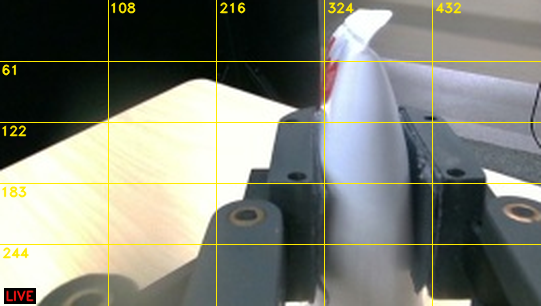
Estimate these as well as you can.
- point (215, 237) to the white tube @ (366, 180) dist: 0.03 m
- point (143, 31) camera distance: 1.40 m
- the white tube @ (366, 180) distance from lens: 0.08 m
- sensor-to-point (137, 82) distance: 1.43 m
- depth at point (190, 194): 0.42 m
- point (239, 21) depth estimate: 1.49 m
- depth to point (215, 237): 0.07 m
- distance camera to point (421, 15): 1.37 m
